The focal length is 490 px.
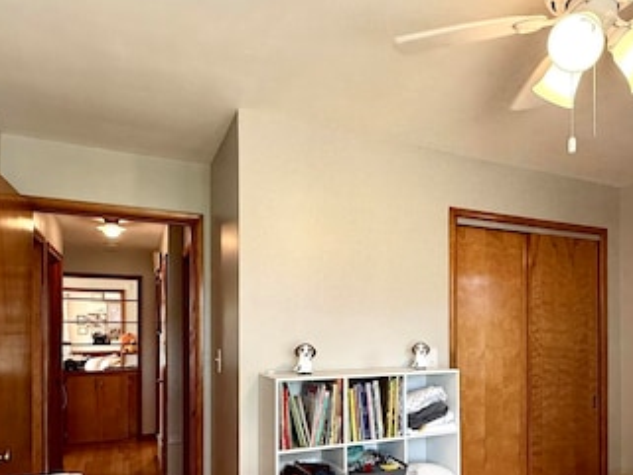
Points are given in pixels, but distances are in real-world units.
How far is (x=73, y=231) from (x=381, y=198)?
440 centimetres

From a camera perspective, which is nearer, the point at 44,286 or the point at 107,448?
the point at 44,286

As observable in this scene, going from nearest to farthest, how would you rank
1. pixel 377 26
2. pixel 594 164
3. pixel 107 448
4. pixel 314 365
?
1. pixel 377 26
2. pixel 314 365
3. pixel 594 164
4. pixel 107 448

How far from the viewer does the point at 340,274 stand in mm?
2492

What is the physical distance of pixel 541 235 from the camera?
3025mm

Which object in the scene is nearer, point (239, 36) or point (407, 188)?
point (239, 36)

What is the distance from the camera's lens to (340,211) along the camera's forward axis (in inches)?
100

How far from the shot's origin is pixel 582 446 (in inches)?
111

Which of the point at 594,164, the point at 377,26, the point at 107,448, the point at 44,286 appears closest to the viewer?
the point at 377,26

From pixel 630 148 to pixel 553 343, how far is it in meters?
1.25

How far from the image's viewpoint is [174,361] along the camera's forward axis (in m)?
5.08

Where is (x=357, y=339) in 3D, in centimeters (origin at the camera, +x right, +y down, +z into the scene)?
(23, 53, 247)

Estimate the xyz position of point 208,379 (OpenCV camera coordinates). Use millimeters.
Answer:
(-633, 897, 3121)

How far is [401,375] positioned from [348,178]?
1.02 metres

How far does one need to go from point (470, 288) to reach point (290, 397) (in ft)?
4.22

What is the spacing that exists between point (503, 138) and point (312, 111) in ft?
3.26

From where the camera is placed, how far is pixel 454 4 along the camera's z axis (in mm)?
1598

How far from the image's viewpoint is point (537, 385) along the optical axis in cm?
282

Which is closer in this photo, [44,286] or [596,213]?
[596,213]

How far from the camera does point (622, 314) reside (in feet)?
10.2

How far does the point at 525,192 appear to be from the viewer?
2986mm

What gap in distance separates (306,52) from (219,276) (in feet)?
4.60

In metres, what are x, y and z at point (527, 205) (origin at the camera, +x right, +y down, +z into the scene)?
(1.33, -0.19, 2.97)
